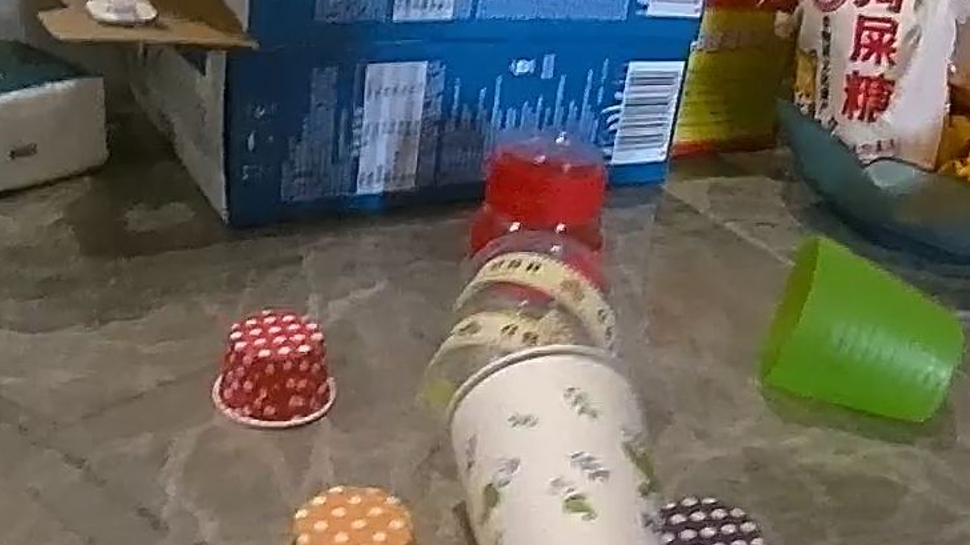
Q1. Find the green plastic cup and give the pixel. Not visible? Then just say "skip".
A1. [862, 336]

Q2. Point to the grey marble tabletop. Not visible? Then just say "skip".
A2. [3, 389]

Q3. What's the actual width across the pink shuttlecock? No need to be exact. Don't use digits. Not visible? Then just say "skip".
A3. skip

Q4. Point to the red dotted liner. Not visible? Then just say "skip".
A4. [276, 369]

